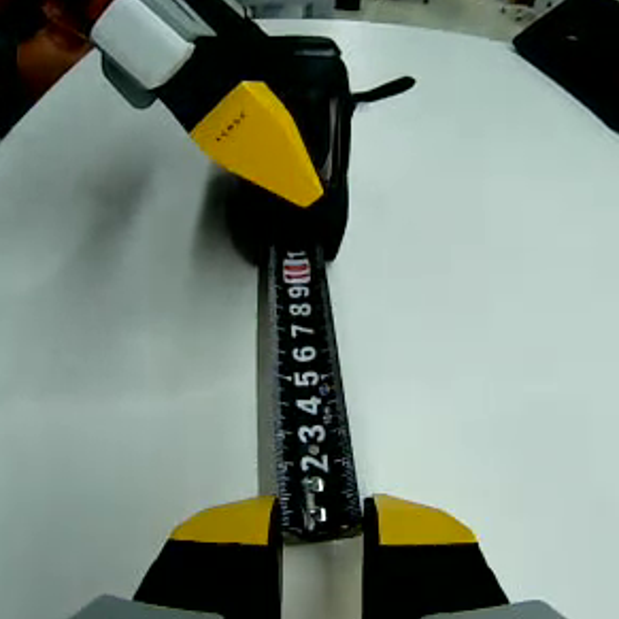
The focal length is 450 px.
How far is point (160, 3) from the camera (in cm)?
12.3
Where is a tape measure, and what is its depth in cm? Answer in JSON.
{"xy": [315, 469], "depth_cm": 11.6}
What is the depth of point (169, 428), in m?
0.15
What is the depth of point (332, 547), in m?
0.12
